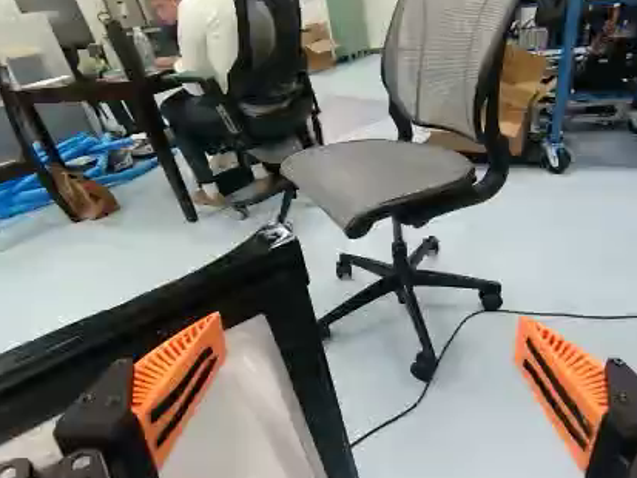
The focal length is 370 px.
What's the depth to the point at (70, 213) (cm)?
Roughly 253.6 centimetres from the viewpoint.
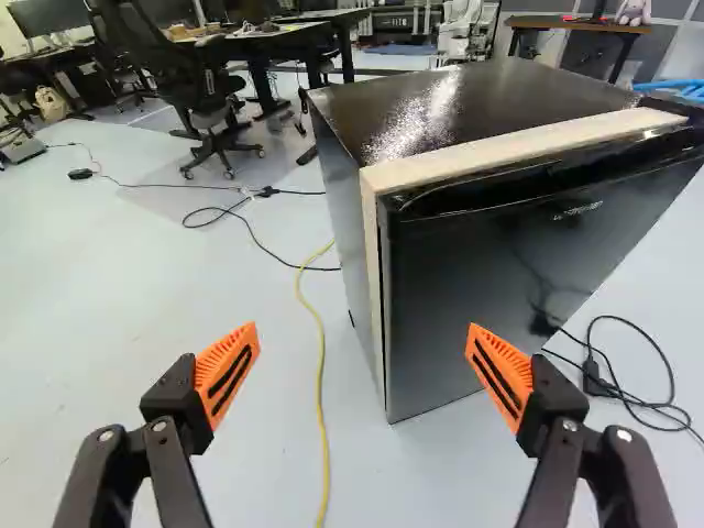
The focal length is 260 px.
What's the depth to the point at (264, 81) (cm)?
Roughly 287.7 centimetres from the viewpoint.
